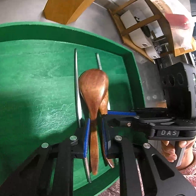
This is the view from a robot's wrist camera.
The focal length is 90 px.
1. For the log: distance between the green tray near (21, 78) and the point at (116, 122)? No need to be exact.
about 138mm
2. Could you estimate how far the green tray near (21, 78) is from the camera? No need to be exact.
about 81mm
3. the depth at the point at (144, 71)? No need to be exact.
about 380mm
